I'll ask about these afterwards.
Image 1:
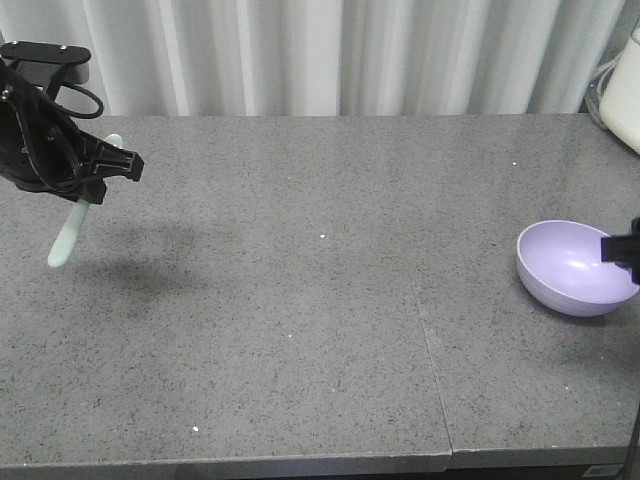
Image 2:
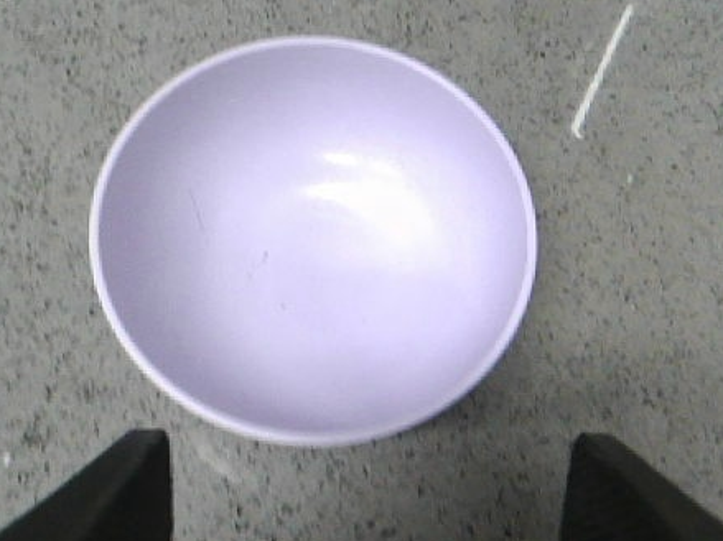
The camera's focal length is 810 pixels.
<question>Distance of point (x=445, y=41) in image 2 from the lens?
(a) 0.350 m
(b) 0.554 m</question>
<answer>a</answer>
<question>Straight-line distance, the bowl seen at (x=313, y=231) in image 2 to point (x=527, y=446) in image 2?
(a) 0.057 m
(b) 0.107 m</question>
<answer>b</answer>
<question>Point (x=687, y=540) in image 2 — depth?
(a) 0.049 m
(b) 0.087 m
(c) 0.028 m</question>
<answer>b</answer>
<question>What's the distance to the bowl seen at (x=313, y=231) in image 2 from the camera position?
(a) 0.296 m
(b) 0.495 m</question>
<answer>a</answer>
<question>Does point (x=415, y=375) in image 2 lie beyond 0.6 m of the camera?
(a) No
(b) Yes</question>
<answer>a</answer>
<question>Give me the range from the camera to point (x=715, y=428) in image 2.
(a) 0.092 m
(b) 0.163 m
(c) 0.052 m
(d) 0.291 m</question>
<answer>d</answer>
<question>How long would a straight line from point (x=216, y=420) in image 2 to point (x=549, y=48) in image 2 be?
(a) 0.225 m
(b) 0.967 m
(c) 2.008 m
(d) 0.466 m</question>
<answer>a</answer>
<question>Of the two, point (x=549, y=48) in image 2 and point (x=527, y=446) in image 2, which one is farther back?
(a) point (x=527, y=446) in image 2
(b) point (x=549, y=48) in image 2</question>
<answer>b</answer>
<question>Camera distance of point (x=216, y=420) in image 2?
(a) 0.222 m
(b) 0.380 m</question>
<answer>a</answer>
